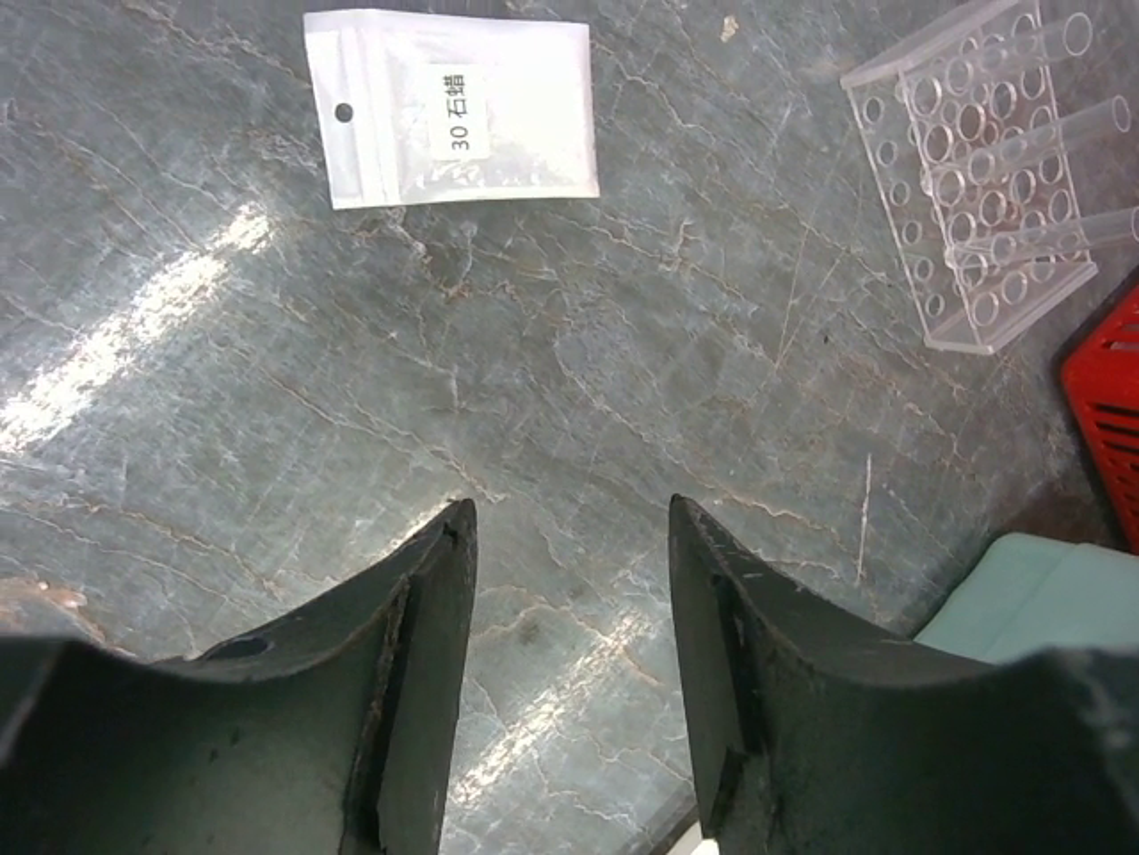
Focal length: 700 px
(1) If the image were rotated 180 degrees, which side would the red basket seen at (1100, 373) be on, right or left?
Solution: left
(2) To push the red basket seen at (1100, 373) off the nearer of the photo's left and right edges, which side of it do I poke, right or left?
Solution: left
